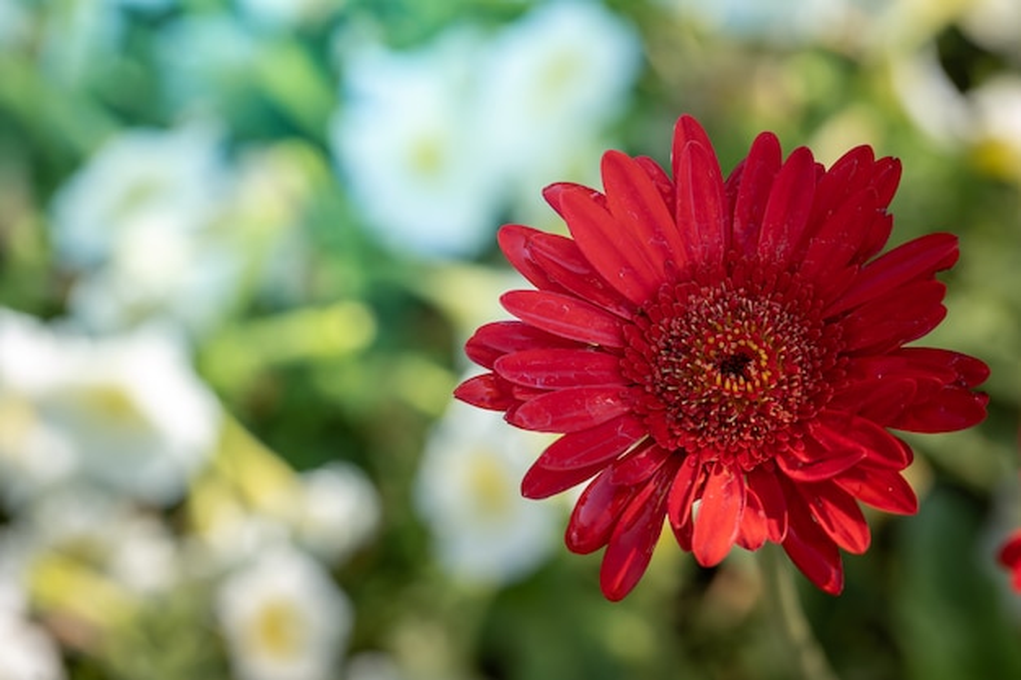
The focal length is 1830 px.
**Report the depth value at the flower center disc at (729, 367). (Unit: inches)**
12.9in

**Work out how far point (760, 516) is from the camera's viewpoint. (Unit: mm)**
300mm

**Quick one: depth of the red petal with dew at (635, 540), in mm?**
300mm

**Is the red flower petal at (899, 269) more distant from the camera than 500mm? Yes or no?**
no

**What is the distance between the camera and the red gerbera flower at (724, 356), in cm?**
32.7cm

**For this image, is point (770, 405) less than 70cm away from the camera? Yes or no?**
yes

